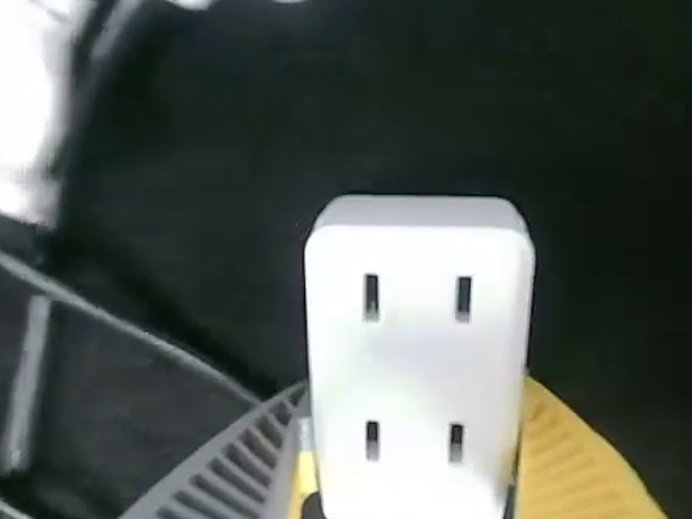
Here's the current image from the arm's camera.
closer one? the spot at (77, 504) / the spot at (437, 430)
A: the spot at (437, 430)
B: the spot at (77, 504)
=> A
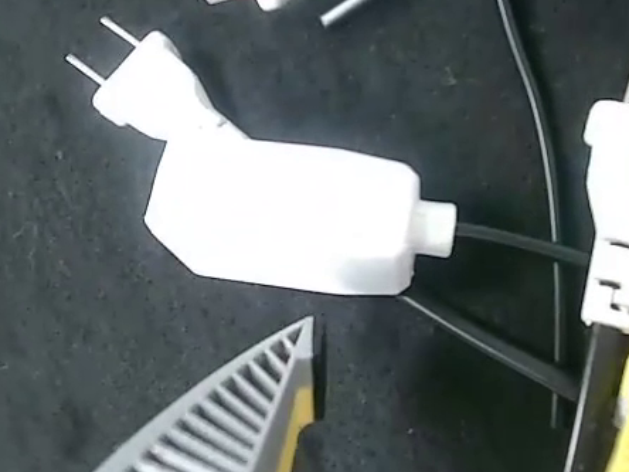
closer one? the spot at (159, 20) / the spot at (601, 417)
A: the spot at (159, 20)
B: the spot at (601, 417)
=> B
